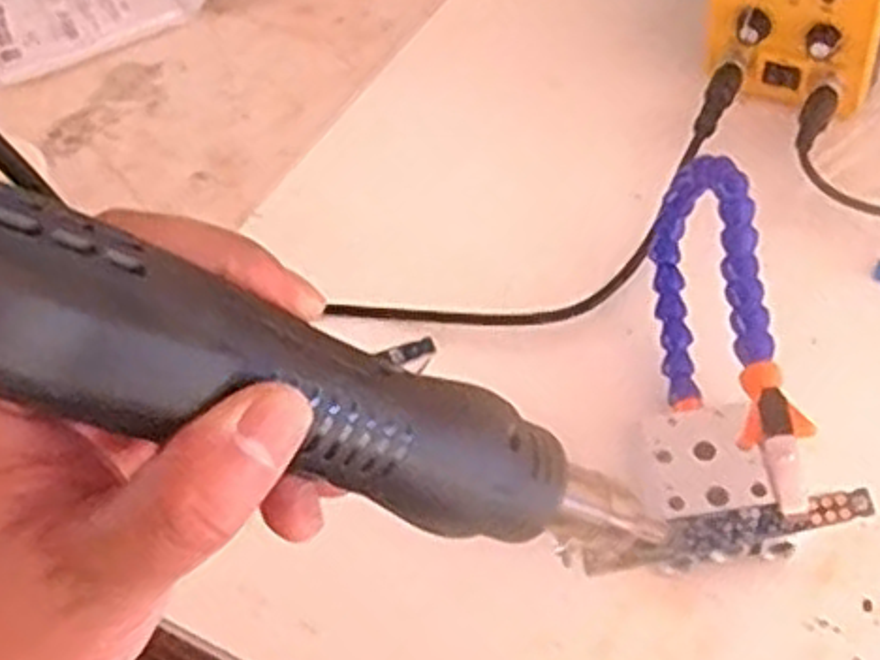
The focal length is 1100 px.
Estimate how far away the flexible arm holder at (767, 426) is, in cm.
47.6
